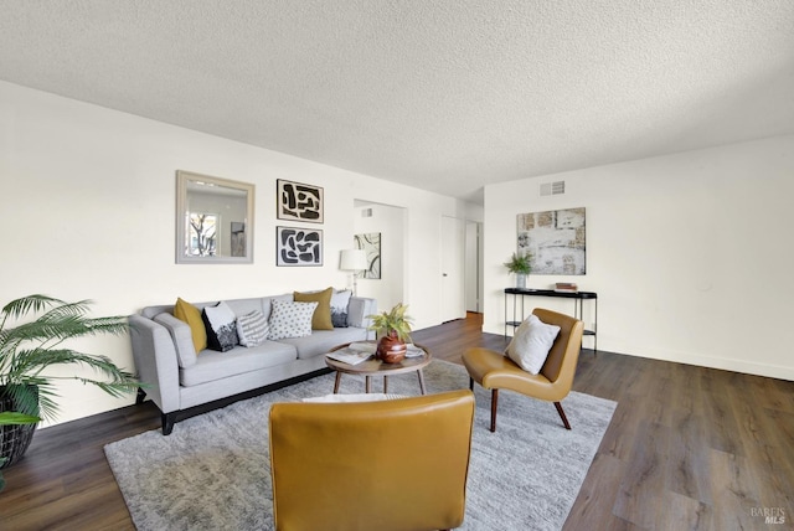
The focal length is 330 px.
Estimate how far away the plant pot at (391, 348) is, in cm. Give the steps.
Endpoints: (392, 333), (392, 364)
True size ≈ 23.0 cm
Size in the image = 364 - 333 = 31 px
Depth = focal length * true size / size in the image = 330 * 23.0 / 31 = 244.8 cm
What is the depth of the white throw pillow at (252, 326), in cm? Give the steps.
Endpoints: (252, 310), (252, 347)
True size ≈ 32.9 cm
Size in the image = 347 - 310 = 37 px
Depth = focal length * true size / size in the image = 330 * 32.9 / 37 = 293.4 cm
